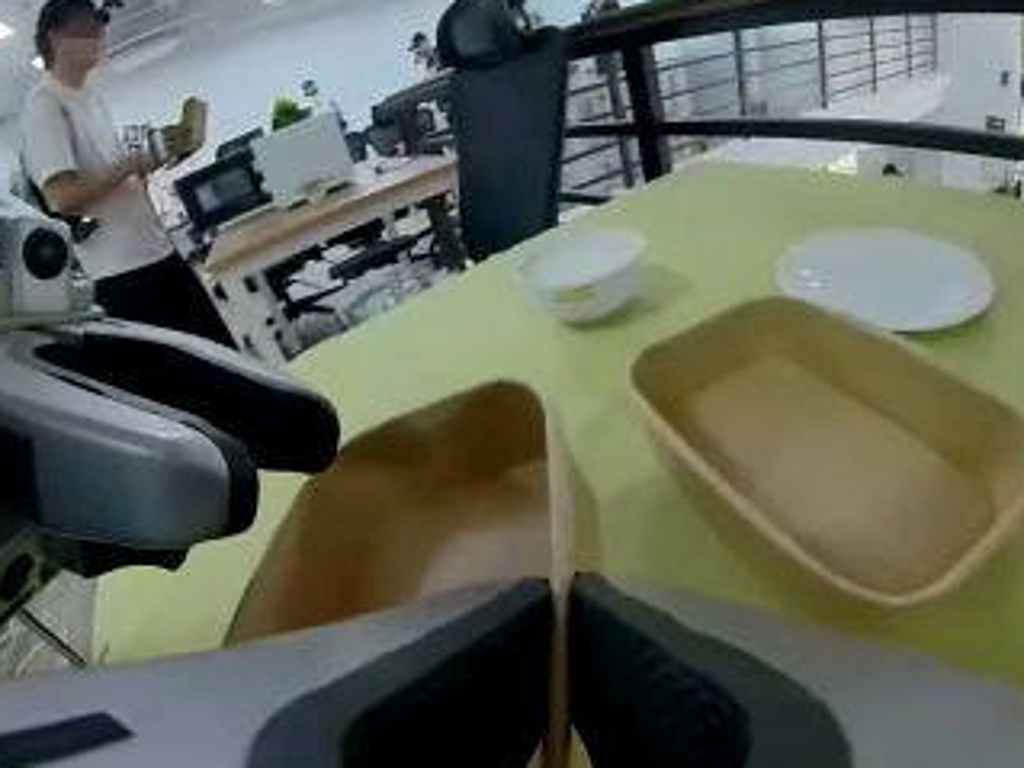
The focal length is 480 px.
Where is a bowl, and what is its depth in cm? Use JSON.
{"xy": [585, 271], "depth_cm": 35.2}
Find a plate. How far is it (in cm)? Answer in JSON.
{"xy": [887, 277], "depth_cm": 29.7}
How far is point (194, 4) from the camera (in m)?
3.35
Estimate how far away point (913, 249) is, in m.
0.32
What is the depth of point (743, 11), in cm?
62.0
